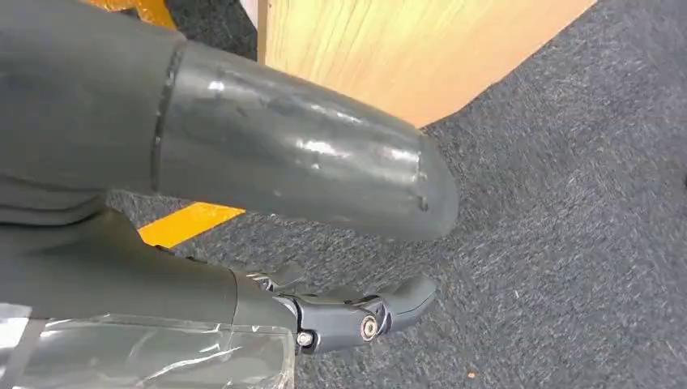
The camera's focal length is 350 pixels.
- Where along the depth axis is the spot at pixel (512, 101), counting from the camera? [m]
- Approximately 0.953 m.
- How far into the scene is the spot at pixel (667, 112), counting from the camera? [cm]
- Approximately 113.2 cm.
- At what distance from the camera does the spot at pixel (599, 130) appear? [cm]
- Approximately 102.1 cm.
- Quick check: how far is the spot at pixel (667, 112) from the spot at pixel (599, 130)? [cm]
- Approximately 33.3 cm.
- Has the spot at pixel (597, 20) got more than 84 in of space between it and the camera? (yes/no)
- No.
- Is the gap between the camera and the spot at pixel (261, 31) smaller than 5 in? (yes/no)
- No.
